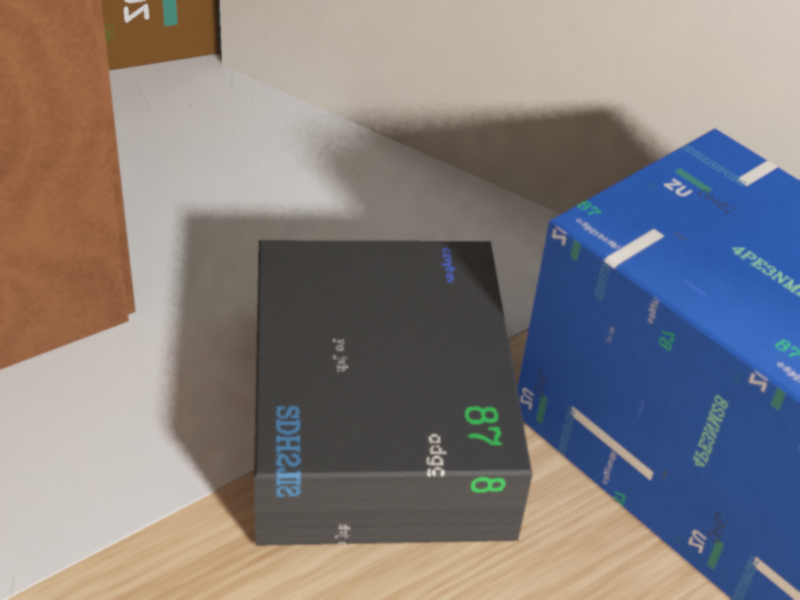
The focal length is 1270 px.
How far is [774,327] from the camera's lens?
299 millimetres

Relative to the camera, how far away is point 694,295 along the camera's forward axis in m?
0.305

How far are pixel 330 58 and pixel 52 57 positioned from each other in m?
0.158

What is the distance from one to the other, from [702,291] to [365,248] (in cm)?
11.0

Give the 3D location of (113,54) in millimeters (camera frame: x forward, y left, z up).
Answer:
(482, 108, 93)

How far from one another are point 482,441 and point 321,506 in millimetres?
44

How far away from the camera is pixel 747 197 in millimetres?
334

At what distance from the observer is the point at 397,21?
0.434 metres

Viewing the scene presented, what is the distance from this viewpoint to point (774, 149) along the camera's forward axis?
38.1cm

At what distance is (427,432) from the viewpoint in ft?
1.075

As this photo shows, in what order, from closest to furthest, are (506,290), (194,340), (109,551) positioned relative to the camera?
(109,551), (194,340), (506,290)

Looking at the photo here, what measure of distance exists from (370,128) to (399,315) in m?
0.131

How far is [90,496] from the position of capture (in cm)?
34.3

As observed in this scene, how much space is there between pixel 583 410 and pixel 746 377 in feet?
0.206

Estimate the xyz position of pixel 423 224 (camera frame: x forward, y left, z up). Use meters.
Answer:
(0.434, -0.008, 0.026)

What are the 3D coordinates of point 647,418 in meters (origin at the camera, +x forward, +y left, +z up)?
(0.327, -0.063, -0.030)

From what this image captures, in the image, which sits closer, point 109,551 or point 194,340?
point 109,551

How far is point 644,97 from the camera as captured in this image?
1.299 ft

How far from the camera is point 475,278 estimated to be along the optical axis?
0.371m

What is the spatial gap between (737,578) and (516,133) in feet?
0.567

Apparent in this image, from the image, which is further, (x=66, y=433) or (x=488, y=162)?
(x=488, y=162)

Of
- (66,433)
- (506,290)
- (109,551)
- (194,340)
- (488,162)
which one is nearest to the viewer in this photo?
(109,551)

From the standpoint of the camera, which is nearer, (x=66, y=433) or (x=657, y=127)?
(x=66, y=433)
